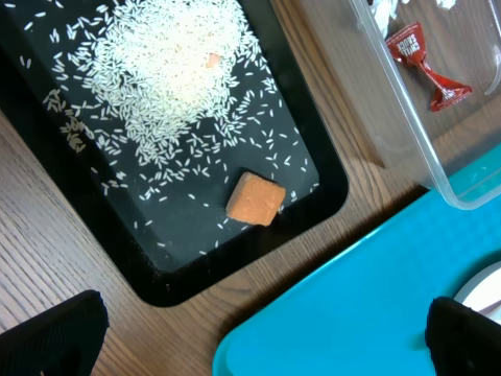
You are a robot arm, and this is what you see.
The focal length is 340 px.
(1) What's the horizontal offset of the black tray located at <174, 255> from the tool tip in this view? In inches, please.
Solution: Roughly 3.1 in left for the black tray located at <174, 255>.
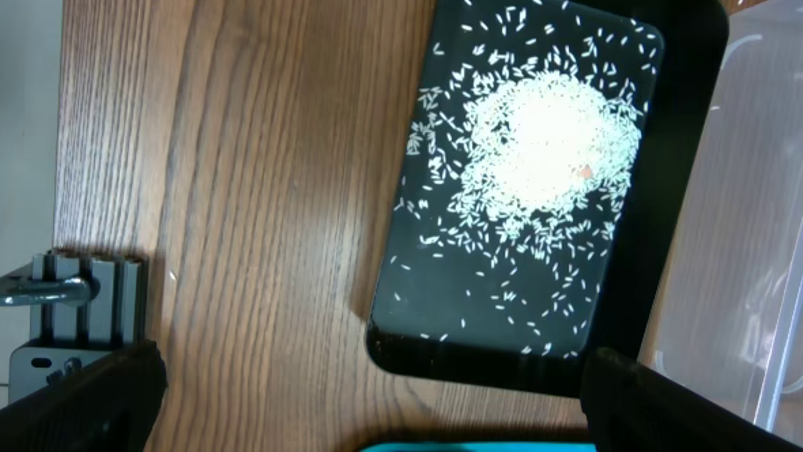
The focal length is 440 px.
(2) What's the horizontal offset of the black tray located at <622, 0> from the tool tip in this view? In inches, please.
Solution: Roughly 6.4 in right for the black tray located at <622, 0>.
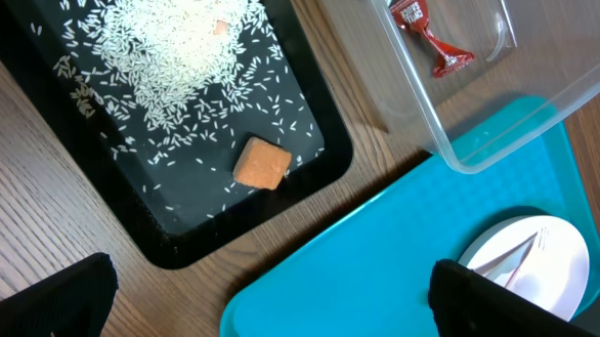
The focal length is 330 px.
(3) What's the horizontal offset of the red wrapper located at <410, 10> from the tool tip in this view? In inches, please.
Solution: Roughly 4.5 in right for the red wrapper located at <410, 10>.
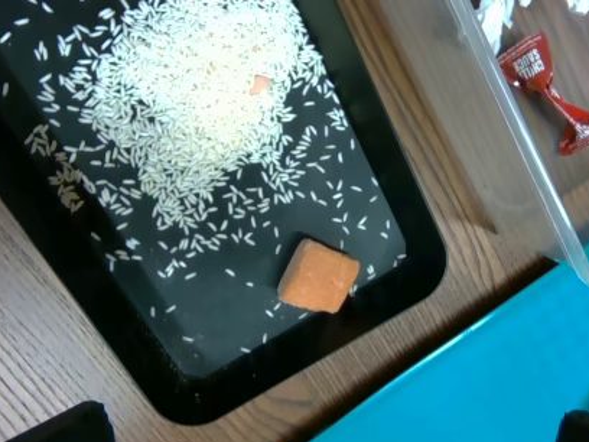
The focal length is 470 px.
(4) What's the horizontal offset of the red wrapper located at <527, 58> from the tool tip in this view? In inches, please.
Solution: Roughly 4.5 in right for the red wrapper located at <527, 58>.
